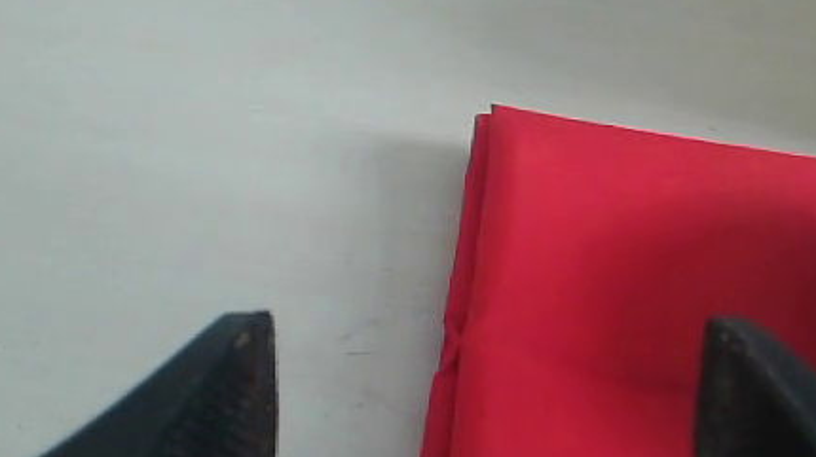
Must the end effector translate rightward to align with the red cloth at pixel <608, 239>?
Yes
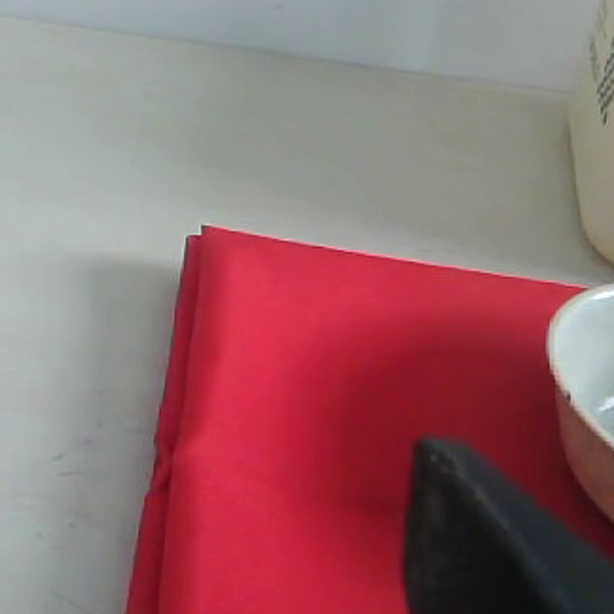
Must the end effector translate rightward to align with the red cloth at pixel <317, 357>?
Yes
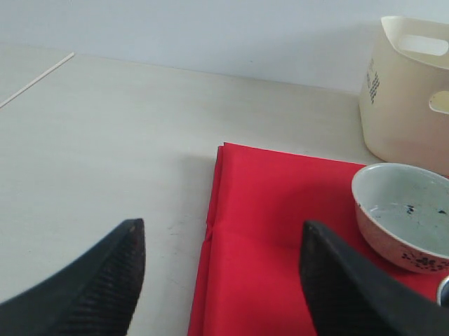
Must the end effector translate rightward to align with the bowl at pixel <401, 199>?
Yes
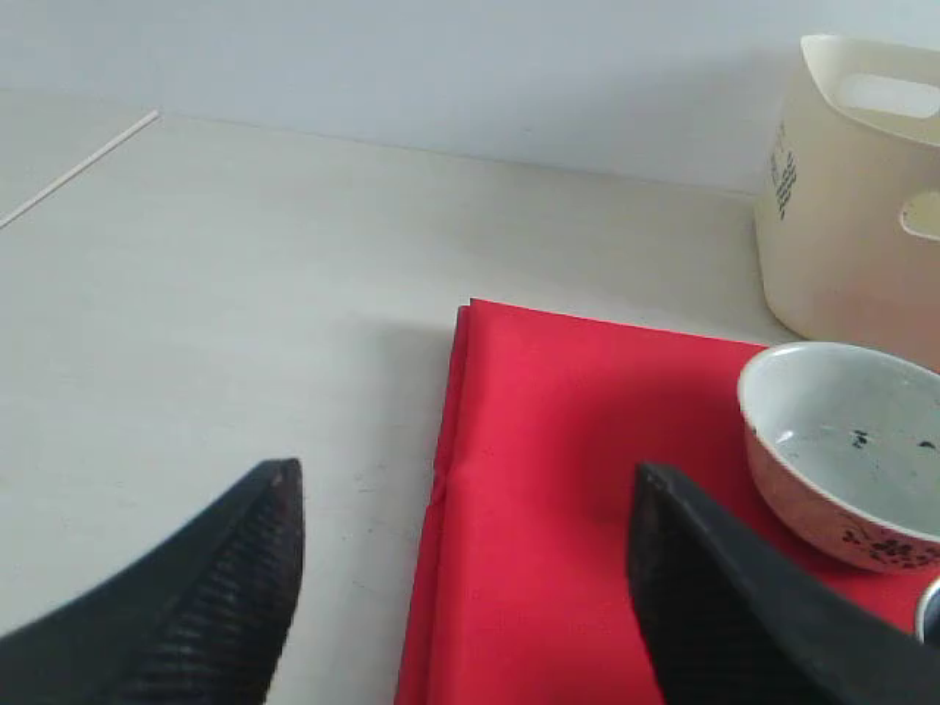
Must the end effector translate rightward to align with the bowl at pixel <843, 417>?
Yes
